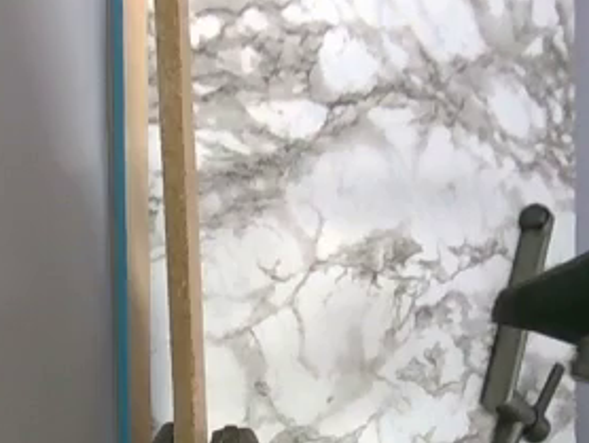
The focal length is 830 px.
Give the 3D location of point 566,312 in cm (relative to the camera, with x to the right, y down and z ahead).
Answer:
(12.5, 4.3, 38.6)

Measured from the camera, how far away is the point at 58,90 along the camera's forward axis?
40.6 cm

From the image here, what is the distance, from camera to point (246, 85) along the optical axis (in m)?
0.51

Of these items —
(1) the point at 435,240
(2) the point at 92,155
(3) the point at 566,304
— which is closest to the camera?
(3) the point at 566,304

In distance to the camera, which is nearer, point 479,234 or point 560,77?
point 479,234

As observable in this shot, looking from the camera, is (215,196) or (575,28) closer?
(215,196)

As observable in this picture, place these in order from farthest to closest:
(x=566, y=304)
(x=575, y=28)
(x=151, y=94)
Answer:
(x=575, y=28) → (x=151, y=94) → (x=566, y=304)

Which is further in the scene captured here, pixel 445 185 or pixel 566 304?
pixel 445 185

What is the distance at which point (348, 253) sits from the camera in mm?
577

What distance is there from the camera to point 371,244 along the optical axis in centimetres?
59.7

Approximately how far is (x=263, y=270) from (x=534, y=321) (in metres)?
0.18

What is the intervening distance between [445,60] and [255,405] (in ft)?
1.10

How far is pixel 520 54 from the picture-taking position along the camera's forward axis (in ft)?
2.59

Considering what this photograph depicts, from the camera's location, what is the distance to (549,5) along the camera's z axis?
83.9cm

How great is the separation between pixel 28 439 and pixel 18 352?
0.04 meters

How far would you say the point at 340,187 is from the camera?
0.57 metres

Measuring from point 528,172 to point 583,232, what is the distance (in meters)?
0.14

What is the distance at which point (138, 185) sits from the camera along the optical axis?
43.9 cm

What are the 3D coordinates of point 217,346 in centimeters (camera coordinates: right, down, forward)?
(-4.5, 7.2, 47.4)

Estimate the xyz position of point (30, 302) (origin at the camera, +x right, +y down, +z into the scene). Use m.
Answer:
(-0.125, 0.038, 0.384)

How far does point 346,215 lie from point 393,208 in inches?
2.25

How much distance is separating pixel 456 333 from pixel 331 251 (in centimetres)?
17.6

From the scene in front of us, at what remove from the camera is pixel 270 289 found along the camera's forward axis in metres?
0.51
